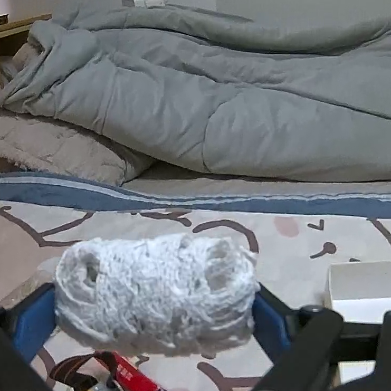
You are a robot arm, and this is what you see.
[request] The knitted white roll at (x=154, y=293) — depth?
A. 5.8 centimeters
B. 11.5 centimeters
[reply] B. 11.5 centimeters
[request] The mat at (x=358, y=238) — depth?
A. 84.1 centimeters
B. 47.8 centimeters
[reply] B. 47.8 centimeters
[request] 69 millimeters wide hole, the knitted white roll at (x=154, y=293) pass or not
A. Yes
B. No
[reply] A. Yes
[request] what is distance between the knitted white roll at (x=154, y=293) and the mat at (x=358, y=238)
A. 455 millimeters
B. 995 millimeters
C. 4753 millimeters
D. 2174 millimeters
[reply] A. 455 millimeters
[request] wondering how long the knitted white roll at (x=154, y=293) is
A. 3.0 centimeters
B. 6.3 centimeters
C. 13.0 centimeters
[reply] B. 6.3 centimeters
